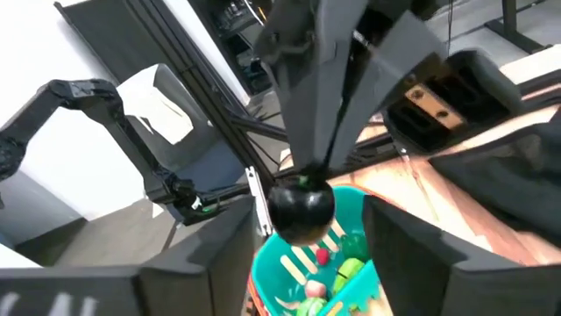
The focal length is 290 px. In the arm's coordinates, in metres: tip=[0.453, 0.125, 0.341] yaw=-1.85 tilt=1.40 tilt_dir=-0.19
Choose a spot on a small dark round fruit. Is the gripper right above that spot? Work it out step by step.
Small dark round fruit: pixel (301, 202)
Going straight down, the gripper lands at: (313, 206)
Offset right in the image ≈ 0.000 m
Offset up in the image ≈ -0.006 m
Image right, in the arm's axes = (cos(yaw), sin(yaw)) = (cos(-1.85), sin(-1.85)) = (-0.276, -0.961)
Image up, in the arm's axes = (-sin(yaw), cos(yaw)) = (0.961, -0.276)
Move = offset right · image right + offset up · image up = 0.000 · (-0.276, -0.961) + (-0.006) · (0.961, -0.276) = (-0.006, 0.002) m
Goal = tip + move = (0.453, 0.125) + (-0.006, 0.002) = (0.447, 0.127) m
Length of the move = √((-0.006)² + 0.002²) = 0.006 m
Lined up (within 0.02 m)? 0.006 < 0.02, so yes
